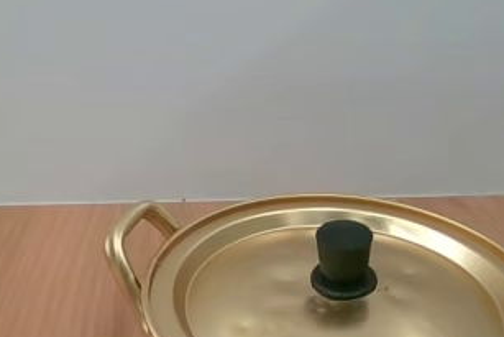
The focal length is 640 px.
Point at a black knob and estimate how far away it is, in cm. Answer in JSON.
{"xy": [343, 275], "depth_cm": 25.7}
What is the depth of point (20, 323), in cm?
37.5
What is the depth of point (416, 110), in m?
0.471
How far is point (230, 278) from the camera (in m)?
0.283
